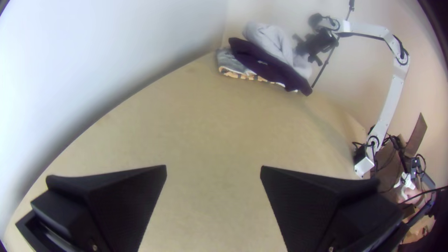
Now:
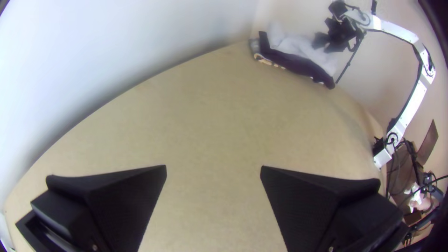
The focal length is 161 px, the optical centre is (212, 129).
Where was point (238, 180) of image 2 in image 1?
[198, 216]
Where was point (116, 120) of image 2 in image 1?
[84, 159]
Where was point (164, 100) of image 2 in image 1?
[125, 134]
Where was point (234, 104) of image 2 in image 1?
[195, 132]
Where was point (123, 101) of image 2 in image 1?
[88, 139]
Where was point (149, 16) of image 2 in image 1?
[109, 40]
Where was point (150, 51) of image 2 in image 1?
[116, 75]
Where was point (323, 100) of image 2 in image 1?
[297, 109]
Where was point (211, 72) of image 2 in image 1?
[172, 96]
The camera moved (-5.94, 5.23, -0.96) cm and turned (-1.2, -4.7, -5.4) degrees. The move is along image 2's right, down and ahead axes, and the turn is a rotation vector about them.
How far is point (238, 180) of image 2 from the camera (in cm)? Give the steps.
In image 1: (198, 216)
Lens distortion: too large to triangulate
Depth: about 25.1 cm
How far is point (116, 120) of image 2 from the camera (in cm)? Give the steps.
In image 1: (84, 159)
Lens distortion: too large to triangulate
Depth: about 29.0 cm
